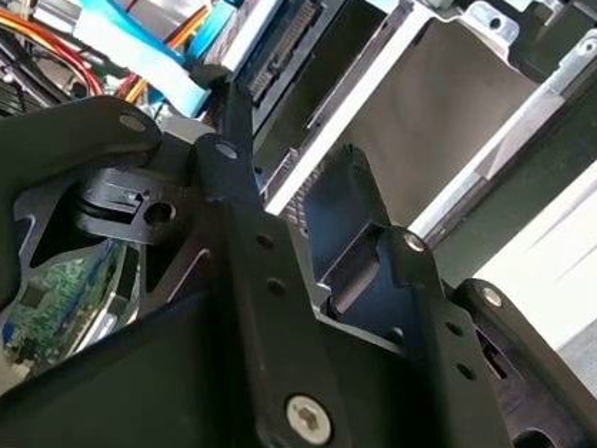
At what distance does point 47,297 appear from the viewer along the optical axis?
39.8 cm

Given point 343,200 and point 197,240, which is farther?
point 343,200

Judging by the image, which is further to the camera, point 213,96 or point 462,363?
point 213,96

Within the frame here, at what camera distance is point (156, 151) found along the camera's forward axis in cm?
10.8

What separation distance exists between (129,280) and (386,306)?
246 millimetres

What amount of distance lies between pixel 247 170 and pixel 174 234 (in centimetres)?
1.9

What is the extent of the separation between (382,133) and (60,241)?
217mm

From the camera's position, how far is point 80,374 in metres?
0.065

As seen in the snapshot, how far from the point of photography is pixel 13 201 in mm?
76

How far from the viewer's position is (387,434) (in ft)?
0.261

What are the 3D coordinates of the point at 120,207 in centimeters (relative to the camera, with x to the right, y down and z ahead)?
(-3.4, -0.3, 10.5)

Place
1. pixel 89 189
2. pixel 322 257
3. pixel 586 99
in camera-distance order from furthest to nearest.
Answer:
pixel 586 99 > pixel 322 257 > pixel 89 189

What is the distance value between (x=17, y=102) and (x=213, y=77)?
20.6cm

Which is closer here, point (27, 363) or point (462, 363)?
point (462, 363)

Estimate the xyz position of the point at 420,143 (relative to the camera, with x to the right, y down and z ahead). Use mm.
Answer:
(53, -36, 253)

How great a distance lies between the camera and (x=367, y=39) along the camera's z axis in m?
0.166

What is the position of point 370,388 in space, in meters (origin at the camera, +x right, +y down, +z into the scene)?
(0.010, 0.024, 0.085)

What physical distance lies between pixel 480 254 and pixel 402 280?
8.8 centimetres

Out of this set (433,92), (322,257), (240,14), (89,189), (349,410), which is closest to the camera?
(349,410)

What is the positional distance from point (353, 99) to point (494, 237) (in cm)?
6.2

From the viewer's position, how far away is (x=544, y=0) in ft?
0.483

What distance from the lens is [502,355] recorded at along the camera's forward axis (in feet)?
0.378

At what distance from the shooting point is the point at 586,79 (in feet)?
0.522
